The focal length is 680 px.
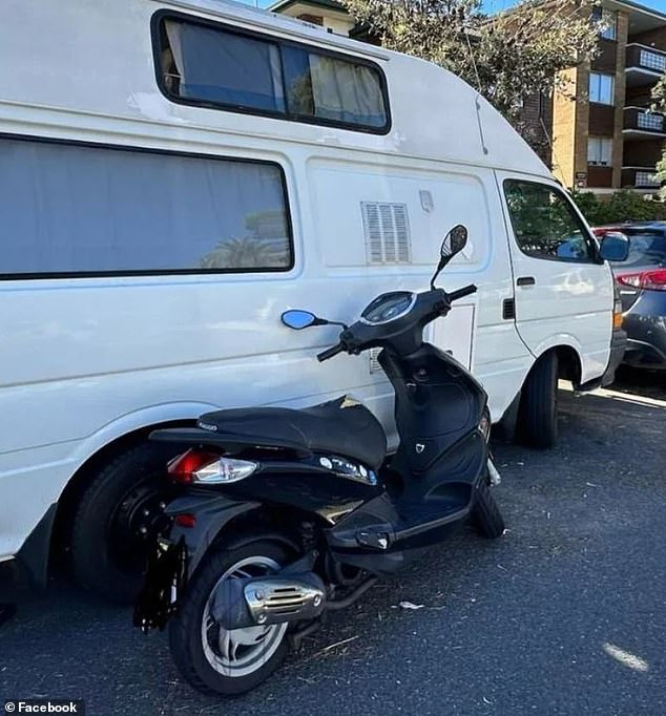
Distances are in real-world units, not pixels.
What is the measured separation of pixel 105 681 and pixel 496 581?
1.86m

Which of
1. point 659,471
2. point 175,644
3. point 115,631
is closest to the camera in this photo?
point 175,644

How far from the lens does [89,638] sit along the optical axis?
291cm

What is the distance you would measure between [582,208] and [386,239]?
1821cm

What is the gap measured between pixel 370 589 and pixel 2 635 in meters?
1.64

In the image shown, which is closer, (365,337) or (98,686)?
(98,686)

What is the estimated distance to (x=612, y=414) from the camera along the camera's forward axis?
20.7ft

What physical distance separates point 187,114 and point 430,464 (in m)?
2.00

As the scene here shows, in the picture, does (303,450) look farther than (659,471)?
No

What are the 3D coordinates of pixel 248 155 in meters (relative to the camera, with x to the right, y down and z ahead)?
(-0.40, -0.95, 3.19)

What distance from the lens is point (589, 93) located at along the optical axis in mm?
25922

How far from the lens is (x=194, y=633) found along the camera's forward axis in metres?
2.36

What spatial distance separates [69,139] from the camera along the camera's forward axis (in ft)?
8.67

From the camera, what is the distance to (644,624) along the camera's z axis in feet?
9.76

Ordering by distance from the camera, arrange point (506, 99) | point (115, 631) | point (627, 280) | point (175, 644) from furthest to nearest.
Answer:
point (506, 99) → point (627, 280) → point (115, 631) → point (175, 644)

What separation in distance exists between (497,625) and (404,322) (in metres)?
1.43

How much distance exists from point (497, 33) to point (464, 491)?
9.67 m

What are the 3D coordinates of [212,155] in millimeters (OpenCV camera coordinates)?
(-546, -918, 3070)

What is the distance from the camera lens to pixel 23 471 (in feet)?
8.25

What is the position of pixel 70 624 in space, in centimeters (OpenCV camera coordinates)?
(-117, 119, 303)

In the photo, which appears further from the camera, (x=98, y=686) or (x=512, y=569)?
(x=512, y=569)

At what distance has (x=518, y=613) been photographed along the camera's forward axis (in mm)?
3080

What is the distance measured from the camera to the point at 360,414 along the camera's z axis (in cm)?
300
